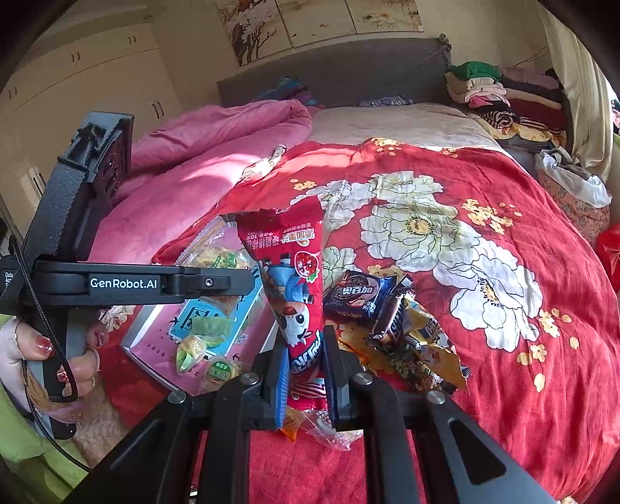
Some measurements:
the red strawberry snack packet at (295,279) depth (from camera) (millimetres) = 96
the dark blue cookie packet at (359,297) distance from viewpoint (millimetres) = 233
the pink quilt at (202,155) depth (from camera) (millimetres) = 683
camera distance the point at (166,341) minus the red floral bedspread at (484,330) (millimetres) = 98
